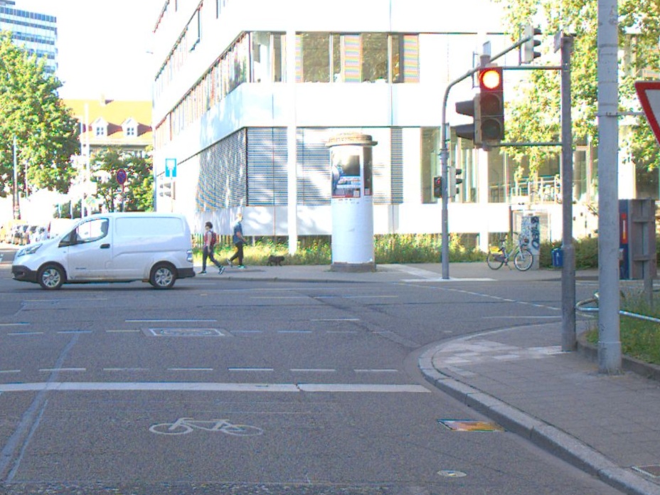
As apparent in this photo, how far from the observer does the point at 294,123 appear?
1705 inches

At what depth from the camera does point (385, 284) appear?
29211 millimetres

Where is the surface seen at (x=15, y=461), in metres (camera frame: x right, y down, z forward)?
(-2.08, 1.36, 7.47)

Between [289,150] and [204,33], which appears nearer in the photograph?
[289,150]

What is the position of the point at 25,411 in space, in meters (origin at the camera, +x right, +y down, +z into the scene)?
(-2.56, 1.32, 9.48)

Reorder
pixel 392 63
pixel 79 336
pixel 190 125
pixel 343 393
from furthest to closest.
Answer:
pixel 190 125, pixel 392 63, pixel 79 336, pixel 343 393

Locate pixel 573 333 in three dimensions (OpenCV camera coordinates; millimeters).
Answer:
(3290, 1107, 16068)

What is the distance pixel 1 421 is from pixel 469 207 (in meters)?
40.9

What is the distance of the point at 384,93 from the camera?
158 feet

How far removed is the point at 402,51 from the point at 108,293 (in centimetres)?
2614

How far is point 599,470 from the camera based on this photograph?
7.93 meters

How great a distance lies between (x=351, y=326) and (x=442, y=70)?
3242 centimetres

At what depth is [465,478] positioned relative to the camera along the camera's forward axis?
7452mm

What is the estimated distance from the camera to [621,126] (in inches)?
1508

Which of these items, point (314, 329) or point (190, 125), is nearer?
point (314, 329)

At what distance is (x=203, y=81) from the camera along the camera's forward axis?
6190cm

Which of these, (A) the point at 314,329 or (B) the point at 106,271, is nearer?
(A) the point at 314,329

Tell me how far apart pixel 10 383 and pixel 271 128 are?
36.5m

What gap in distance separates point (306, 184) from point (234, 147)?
4.63 m

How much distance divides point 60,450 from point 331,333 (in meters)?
8.97

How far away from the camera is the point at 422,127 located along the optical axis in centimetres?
4879

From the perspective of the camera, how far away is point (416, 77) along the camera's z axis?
160 ft

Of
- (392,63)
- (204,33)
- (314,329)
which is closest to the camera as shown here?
(314,329)
